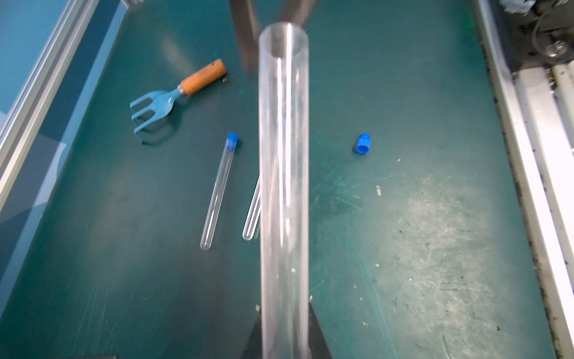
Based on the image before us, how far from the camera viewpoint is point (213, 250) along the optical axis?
25.9 cm

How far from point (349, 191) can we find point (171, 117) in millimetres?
320

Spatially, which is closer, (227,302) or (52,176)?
(227,302)

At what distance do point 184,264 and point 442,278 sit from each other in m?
0.29

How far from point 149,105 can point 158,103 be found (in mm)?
19

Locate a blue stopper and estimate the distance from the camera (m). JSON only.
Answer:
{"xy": [232, 140], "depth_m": 0.289}

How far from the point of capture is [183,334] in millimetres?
238

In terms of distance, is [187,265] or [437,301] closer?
[437,301]

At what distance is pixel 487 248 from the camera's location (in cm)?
19.2

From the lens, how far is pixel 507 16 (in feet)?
0.80

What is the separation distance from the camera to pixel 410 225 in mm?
213

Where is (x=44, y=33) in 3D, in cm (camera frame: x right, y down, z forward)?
(-41.7, -26.6, 35.3)

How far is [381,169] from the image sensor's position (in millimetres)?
237

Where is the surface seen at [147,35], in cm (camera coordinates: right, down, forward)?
(-30.0, -33.1, 44.4)

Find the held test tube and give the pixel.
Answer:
(284,186)

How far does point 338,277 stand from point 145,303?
24.8cm

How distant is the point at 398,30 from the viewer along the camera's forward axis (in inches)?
11.28

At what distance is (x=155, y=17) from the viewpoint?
45.5 cm

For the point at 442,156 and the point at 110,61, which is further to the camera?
the point at 110,61
